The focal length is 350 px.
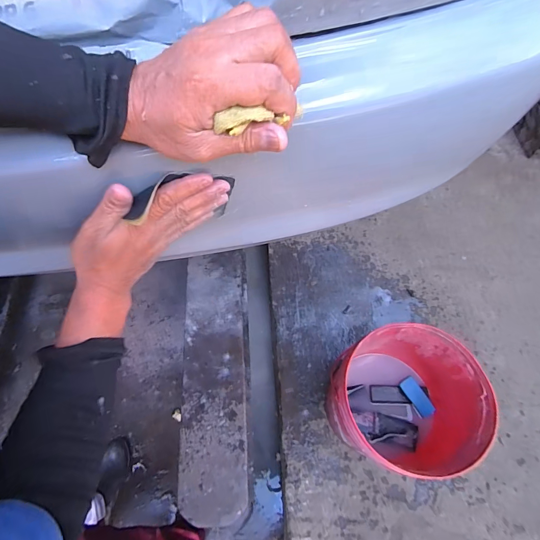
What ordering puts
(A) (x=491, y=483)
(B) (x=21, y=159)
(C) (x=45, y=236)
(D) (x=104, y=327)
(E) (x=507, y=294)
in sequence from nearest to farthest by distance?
(B) (x=21, y=159), (D) (x=104, y=327), (C) (x=45, y=236), (A) (x=491, y=483), (E) (x=507, y=294)

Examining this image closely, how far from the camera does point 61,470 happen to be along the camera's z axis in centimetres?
27.8

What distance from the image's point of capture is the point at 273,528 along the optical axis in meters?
1.004

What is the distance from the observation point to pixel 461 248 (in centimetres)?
130.9

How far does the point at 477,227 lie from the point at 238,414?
3.822 ft

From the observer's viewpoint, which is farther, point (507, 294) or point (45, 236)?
point (507, 294)

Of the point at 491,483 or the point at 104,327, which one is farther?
the point at 491,483

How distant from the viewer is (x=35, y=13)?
0.267 metres

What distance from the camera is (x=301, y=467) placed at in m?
1.012

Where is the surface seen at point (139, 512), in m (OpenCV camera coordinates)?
(-0.387, 0.718, 1.022)

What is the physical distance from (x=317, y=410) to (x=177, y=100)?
40.49 inches

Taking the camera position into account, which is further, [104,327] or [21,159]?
[104,327]

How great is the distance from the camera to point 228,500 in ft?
2.027

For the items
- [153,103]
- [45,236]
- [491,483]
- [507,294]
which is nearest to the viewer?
[153,103]

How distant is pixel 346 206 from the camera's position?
0.424 metres

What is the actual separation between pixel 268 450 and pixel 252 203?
97.0 cm

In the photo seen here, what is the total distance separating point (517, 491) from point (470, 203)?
95.7 centimetres

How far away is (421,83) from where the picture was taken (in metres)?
0.296

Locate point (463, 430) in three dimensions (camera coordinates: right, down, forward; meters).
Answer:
(0.481, 0.400, 0.894)

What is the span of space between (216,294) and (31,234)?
452 mm

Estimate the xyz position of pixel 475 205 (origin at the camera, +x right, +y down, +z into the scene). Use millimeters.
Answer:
(797, -253, 1390)

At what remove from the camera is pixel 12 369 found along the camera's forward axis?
2.794ft

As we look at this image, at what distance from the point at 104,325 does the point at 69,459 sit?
0.115 meters
